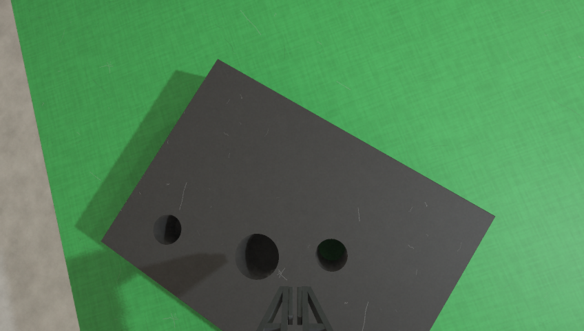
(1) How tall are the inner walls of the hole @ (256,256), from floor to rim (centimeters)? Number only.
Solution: 3
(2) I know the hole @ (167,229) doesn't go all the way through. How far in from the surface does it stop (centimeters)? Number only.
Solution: 3
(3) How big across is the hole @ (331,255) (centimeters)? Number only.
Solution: 2
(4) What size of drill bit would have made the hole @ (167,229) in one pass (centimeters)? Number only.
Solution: 2
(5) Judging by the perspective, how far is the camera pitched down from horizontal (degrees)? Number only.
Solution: 80
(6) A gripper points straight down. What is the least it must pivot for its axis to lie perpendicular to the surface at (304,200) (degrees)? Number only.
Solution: 0
